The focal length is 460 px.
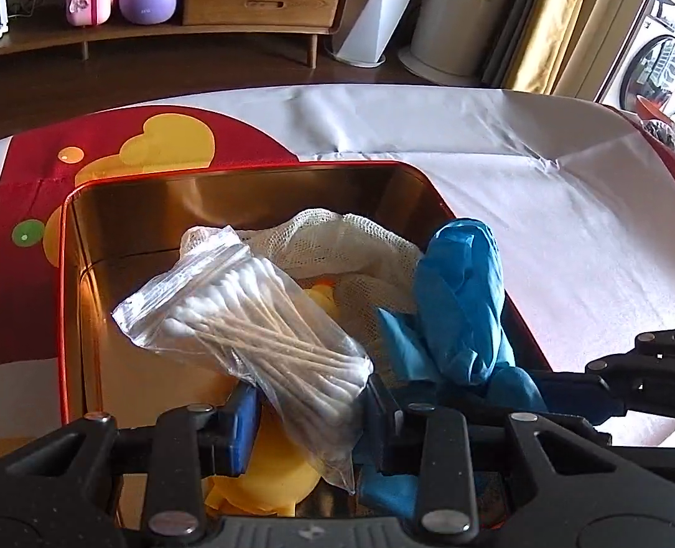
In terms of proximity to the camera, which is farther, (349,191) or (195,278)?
(349,191)

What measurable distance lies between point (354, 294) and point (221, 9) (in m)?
1.325

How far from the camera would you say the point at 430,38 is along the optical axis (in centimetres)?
158.3

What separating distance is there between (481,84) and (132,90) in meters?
1.250

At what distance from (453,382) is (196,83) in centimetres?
134.3

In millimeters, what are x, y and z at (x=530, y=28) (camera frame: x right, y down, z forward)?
(668, -830, 1331)

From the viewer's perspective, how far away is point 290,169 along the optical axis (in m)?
0.222

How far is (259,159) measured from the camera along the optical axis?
31.5 centimetres

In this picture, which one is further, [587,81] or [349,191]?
[587,81]

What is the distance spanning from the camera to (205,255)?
0.519 feet

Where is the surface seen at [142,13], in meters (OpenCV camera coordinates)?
(-0.556, -0.762, 1.120)

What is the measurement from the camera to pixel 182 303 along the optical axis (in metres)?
0.139

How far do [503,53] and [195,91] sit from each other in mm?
1079

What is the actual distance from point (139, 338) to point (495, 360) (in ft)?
0.389

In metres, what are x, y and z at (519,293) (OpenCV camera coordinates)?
(0.120, 0.013, 0.289)

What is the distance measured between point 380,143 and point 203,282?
0.834ft

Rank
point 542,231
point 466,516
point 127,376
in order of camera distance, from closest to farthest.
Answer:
point 466,516 → point 127,376 → point 542,231

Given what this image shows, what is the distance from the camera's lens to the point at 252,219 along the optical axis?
0.771ft

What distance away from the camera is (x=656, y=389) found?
0.129 meters

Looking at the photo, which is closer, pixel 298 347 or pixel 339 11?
pixel 298 347

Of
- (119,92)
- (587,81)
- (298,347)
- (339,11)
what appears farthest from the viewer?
(587,81)

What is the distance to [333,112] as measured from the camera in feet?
1.246

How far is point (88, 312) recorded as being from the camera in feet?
0.637
